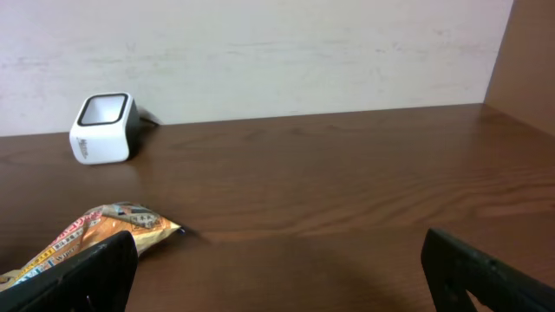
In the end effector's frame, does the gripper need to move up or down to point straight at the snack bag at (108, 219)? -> Down.
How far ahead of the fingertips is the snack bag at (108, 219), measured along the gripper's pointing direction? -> 5.0 inches forward.
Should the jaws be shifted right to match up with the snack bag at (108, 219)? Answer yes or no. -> no
